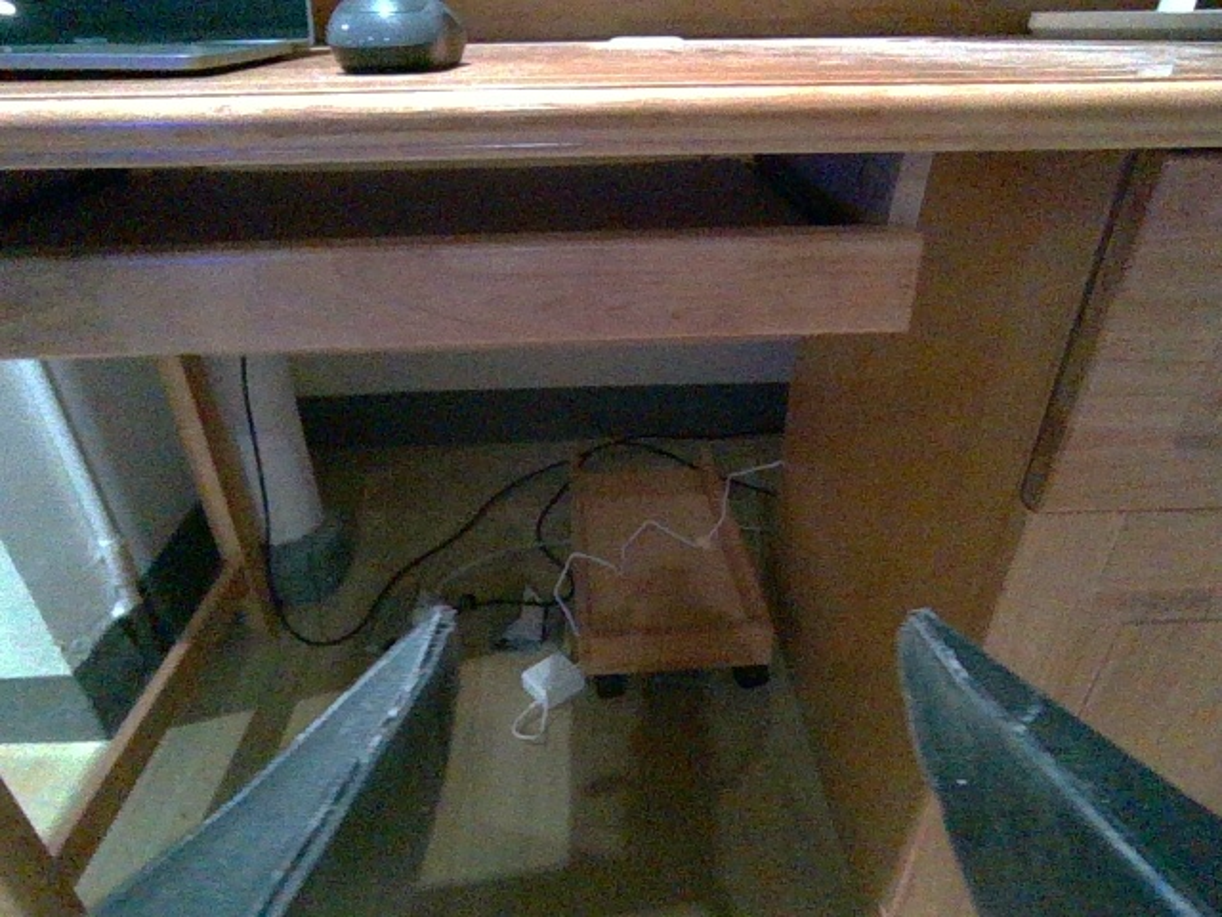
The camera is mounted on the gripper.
Operator: From this vantage point, how far off is the mouse (m)?
Robot: 0.361
Operator: Does the small low wooden trolley stretch wider than 0.68 meters? (Y/N)
Robot: N.
Operator: Determine the distance from the white adapter seen at (552, 686) to the mouse seen at (394, 33). Report lengths in m.
Robot: 0.859
Operator: Please report the distance between the lens and the small low wooden trolley. Report lengths in m.
Robot: 1.182
